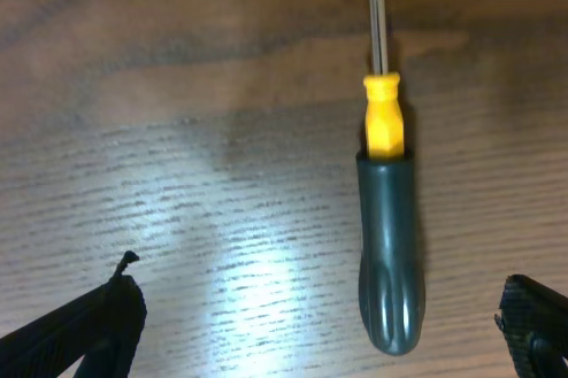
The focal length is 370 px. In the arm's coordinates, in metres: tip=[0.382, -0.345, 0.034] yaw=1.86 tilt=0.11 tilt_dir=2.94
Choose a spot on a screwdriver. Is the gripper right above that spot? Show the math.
Screwdriver: at (392, 275)
Spot straight below the gripper: (312, 228)
Error right in the picture ≈ 0.025 m
Error up in the picture ≈ -0.007 m
Picture right, in the arm's axes = (cos(yaw), sin(yaw)) = (cos(1.86), sin(1.86)) = (-0.285, 0.958)
Picture up, in the arm's axes = (-sin(yaw), cos(yaw)) = (-0.958, -0.285)
Move = error right × picture right + error up × picture up = 0.025 × (-0.285, 0.958) + (-0.007) × (-0.958, -0.285) = (0.000, 0.026) m
Goal = tip + move = (0.382, -0.345) + (0.000, 0.026) = (0.382, -0.319) m
Distance to move = √(0.000² + 0.026²) = 0.026 m
Lined up (within 0.02 m)? 0.026 ≥ 0.02, so no
